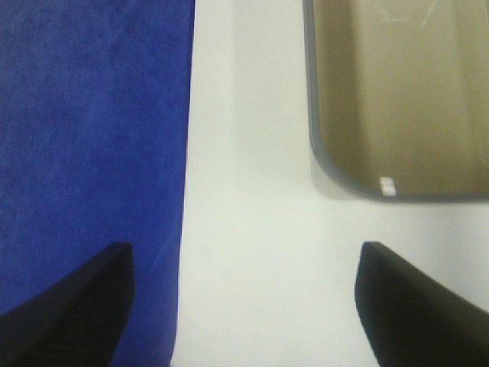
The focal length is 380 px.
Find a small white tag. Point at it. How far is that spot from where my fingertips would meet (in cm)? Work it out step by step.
Where the fingertips would meet: at (245, 269), depth ≈ 12.0 cm
Small white tag: at (387, 186), depth ≈ 43.4 cm
Ahead = object depth - fingertip depth = 43.4 - 12.0 = 31.4 cm
Right of the fingertips ≈ 16.2 cm
Down from the fingertips ≈ -1.2 cm
Distance = √(ahead² + right² + down²) = √(31.4² + 16.2² + (-1.2)²) = 35.4 cm
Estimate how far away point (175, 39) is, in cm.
48.0
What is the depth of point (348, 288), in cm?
42.0
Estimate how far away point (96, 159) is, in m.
0.463
